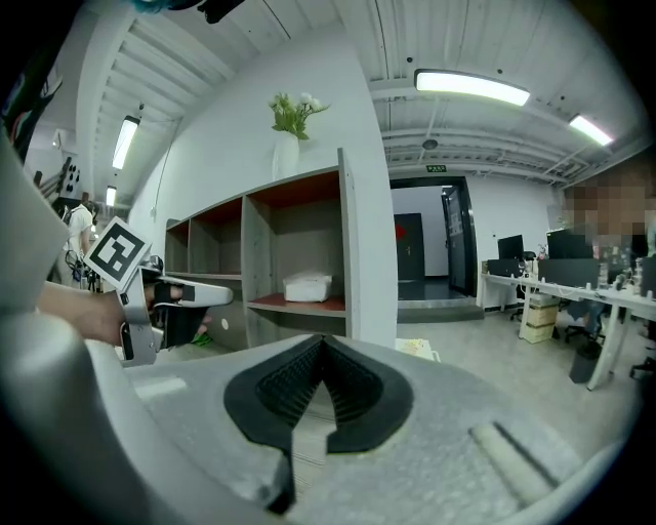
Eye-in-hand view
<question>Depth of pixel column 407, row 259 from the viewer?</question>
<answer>Approximately 416.6 cm</answer>
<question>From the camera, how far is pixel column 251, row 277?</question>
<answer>Approximately 36.7 cm</answer>
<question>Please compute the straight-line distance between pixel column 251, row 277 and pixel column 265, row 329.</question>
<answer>Approximately 15.7 cm</answer>
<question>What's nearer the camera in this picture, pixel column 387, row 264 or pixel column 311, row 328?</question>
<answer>Pixel column 387, row 264</answer>
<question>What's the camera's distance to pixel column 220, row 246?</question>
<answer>Approximately 56.9 cm</answer>
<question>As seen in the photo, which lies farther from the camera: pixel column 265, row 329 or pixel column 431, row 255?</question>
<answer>Pixel column 431, row 255</answer>
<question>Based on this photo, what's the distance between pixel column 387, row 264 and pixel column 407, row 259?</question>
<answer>Approximately 441.1 cm</answer>
